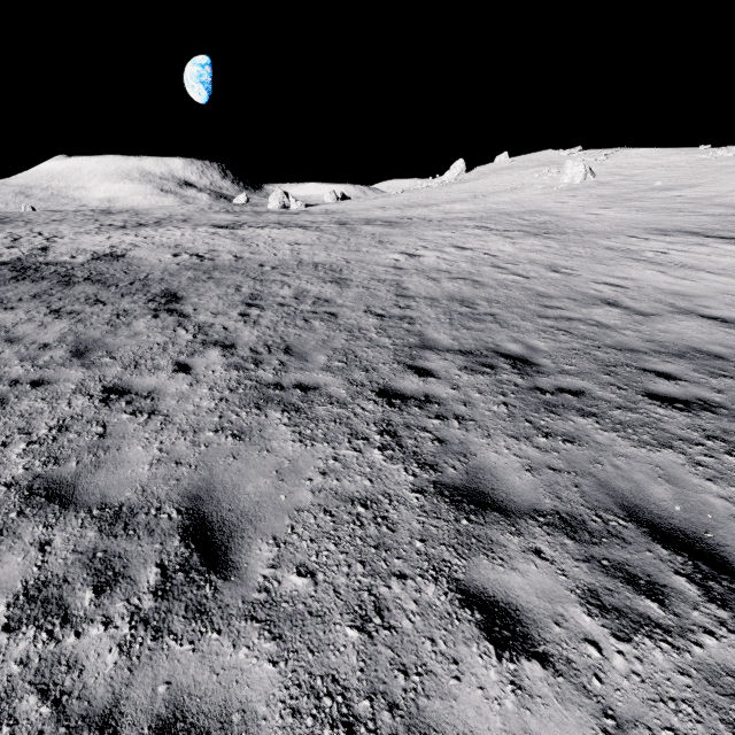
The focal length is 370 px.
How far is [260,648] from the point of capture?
94.0 inches

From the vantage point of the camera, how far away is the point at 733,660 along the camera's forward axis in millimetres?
2363

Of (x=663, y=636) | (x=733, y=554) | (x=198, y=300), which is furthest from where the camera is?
(x=198, y=300)

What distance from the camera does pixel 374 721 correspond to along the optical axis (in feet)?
6.75

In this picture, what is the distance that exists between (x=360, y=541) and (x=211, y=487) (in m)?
1.63

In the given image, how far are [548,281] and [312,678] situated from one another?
1311cm

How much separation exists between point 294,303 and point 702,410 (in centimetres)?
879

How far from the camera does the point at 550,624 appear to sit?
255 cm

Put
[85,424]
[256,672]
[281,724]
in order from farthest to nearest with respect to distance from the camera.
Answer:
[85,424]
[256,672]
[281,724]

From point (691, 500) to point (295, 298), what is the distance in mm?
9534

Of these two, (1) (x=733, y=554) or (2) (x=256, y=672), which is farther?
(1) (x=733, y=554)

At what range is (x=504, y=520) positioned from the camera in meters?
3.38

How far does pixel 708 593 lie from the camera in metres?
2.78

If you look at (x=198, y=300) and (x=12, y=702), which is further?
(x=198, y=300)

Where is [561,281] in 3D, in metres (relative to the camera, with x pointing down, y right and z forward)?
(-2.91, 6.59, 12.52)

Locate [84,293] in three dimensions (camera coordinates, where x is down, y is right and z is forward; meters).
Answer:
(-2.22, -8.48, 11.01)

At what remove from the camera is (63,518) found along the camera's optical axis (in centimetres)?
332

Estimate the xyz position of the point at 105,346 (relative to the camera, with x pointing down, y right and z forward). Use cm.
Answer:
(-41, -510, 714)

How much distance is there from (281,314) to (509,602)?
26.2 ft

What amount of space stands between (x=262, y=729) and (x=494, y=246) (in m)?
19.8

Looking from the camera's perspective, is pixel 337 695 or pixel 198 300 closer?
pixel 337 695

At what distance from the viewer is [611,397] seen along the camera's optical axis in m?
5.55

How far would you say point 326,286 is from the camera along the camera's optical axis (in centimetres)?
1211
